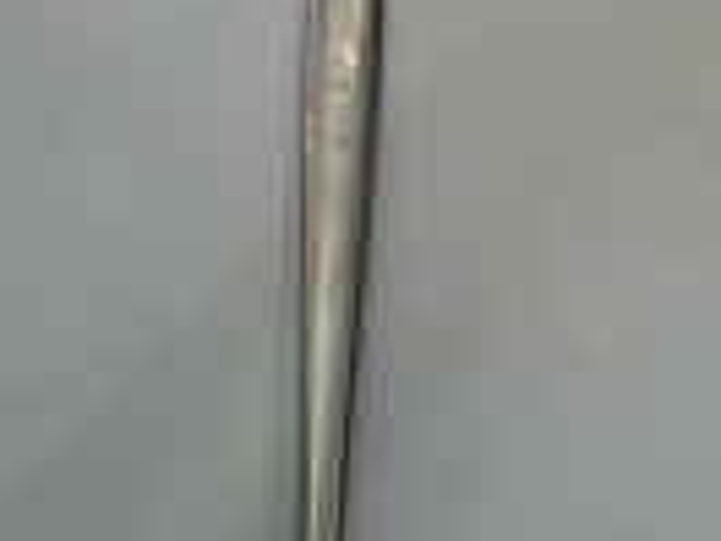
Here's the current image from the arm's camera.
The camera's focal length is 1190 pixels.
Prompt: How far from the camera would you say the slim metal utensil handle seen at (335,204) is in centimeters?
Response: 19.3 centimetres

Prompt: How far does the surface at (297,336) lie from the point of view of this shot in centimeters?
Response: 18.7 centimetres

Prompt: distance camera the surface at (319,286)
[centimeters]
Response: 18.8 centimetres

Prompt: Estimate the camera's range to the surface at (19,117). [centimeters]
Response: 19.4 centimetres

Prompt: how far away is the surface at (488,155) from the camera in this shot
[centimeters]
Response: 19.9 centimetres

